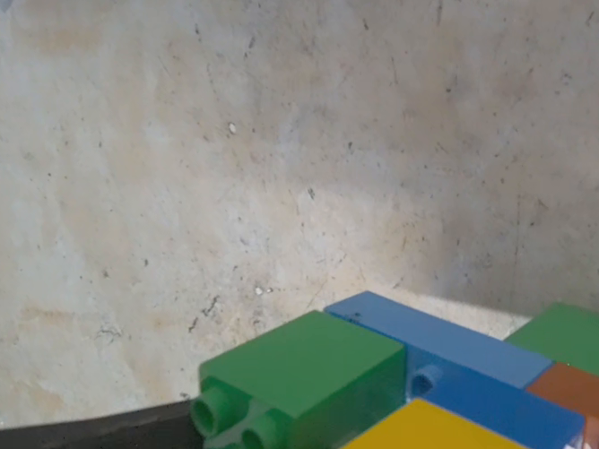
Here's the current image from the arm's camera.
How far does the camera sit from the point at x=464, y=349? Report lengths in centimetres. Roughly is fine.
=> 14 cm
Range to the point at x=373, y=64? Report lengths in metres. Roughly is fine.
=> 0.21 m
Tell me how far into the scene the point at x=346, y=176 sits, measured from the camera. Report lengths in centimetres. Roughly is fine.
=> 23 cm
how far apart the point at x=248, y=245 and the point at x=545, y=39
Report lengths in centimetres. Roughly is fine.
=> 15 cm
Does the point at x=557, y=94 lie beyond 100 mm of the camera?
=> Yes
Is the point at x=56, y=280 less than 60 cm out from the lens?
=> Yes
